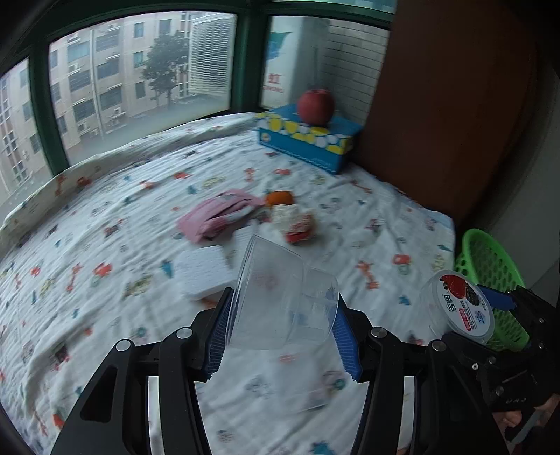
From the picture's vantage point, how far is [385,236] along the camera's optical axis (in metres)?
0.33

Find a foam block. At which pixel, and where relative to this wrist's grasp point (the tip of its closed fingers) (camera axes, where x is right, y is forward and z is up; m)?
(207, 273), offset (-0.082, 0.102, -0.006)

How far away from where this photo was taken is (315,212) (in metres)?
0.35

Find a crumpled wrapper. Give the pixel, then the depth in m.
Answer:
[296, 222], 0.273 m

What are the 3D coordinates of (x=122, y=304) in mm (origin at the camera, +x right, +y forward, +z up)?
(-199, 210, -85)

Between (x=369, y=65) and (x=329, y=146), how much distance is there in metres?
0.84

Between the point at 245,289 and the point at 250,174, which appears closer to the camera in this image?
the point at 245,289

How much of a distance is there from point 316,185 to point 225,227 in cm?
20.7

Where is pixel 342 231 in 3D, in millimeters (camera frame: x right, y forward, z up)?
(100, 333, 10)

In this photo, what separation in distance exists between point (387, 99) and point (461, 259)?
0.34 meters

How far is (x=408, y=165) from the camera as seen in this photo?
38.6 cm

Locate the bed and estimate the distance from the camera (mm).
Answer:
(350, 217), 357 mm

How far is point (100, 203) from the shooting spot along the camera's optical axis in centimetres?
31.9

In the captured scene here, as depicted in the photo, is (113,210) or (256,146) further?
(256,146)

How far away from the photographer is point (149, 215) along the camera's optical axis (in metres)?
0.31

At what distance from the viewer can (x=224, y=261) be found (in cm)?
24.8

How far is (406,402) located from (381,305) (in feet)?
0.44

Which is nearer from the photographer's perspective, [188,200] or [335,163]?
[188,200]

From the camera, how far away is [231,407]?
0.16 metres

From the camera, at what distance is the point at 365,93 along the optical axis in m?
0.86

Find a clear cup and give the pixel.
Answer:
[280,298]

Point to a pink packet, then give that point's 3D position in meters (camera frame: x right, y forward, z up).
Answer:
(217, 217), at (-0.087, 0.292, 0.029)
